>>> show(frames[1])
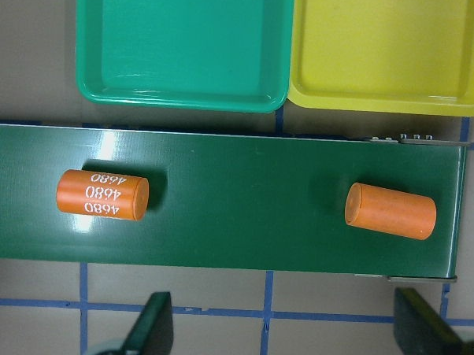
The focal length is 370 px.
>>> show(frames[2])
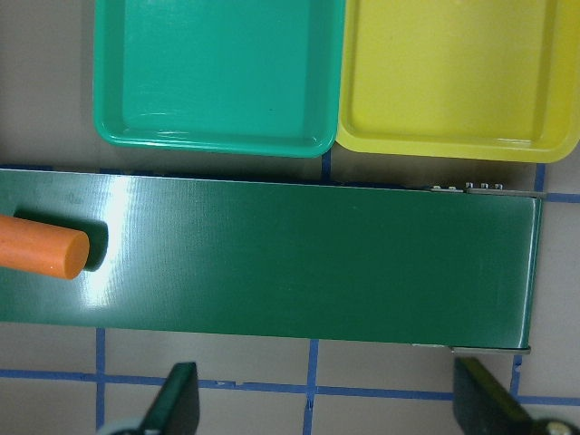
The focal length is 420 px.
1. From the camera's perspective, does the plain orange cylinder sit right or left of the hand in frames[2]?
Left
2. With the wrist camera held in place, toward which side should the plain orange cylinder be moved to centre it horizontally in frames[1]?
Left
